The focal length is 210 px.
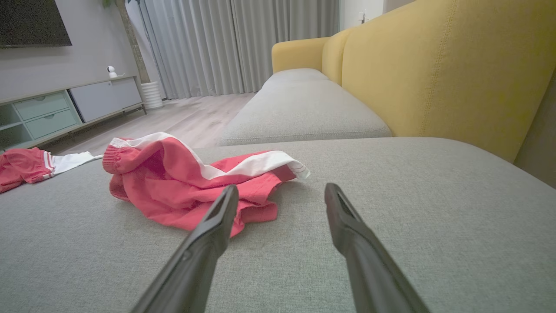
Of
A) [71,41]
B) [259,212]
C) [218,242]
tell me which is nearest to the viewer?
[218,242]

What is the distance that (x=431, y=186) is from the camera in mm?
282

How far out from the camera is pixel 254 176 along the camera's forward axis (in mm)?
268

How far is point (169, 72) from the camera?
3.66 m

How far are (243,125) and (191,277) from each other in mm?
666

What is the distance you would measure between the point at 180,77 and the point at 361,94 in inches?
143.96

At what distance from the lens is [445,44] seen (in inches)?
18.21

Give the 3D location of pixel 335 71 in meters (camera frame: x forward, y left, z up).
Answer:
(1.620, -0.440, 0.777)

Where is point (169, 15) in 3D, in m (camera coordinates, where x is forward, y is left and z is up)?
(3.246, 1.695, 2.474)

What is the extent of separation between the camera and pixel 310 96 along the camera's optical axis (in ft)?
3.11

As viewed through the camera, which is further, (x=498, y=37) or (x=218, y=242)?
(x=498, y=37)

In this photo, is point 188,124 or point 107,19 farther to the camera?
point 107,19

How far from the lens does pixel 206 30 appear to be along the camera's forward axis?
10.915 feet

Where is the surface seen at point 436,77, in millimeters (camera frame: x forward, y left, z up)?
(495, -376, 230)

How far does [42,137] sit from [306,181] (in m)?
2.39

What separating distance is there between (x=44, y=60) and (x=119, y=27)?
1.27 meters

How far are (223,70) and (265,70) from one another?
0.71m

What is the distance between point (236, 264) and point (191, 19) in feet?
13.64

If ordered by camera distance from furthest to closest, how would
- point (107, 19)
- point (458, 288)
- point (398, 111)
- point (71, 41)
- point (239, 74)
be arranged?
point (239, 74), point (107, 19), point (71, 41), point (398, 111), point (458, 288)

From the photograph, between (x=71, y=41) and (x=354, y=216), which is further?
(x=71, y=41)

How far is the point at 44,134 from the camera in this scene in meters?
1.66

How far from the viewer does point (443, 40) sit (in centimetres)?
46.4

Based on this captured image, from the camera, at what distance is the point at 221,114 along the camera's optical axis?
2413 millimetres
